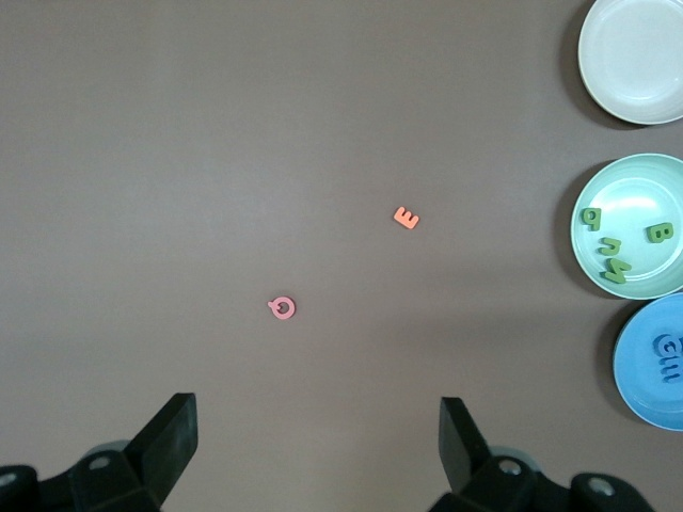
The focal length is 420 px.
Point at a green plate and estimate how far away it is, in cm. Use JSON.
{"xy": [626, 218], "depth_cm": 57.5}
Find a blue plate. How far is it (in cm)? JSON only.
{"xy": [648, 352], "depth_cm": 58.4}
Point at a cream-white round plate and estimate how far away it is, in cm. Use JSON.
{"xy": [632, 37], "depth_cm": 55.8}
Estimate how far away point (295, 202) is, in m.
0.588
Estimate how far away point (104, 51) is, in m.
0.579
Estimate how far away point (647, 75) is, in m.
0.561
